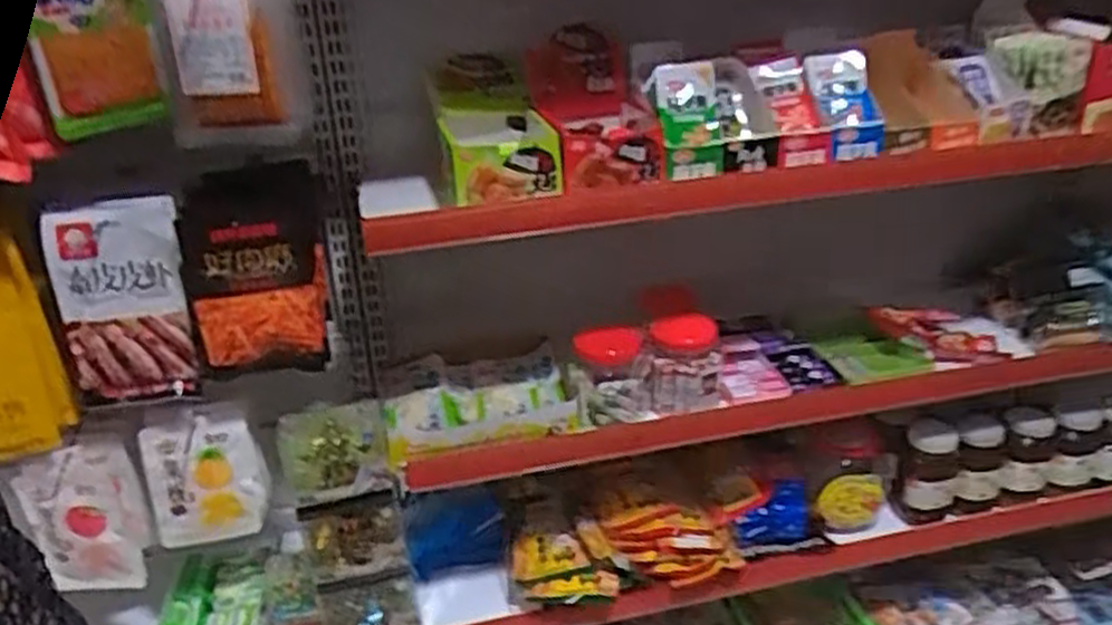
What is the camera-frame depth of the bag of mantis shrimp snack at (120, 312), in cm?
101.6
